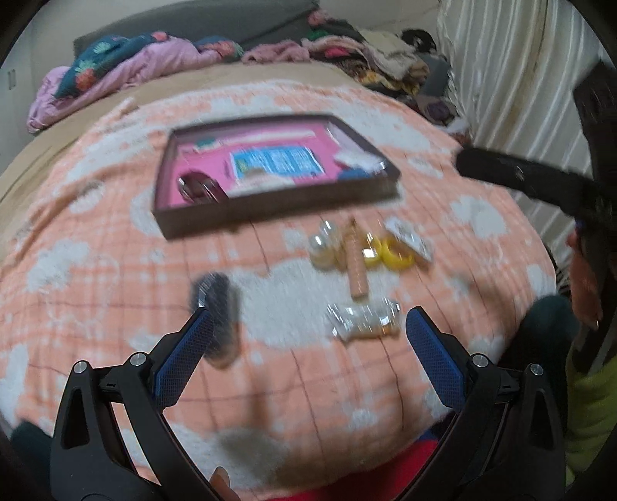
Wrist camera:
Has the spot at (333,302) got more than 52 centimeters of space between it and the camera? No.
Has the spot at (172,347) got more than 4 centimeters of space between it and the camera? Yes.
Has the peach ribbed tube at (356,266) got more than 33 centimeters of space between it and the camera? No.
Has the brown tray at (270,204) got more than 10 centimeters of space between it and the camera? Yes.
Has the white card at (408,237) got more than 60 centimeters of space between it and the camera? No.
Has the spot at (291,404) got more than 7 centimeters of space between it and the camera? Yes.
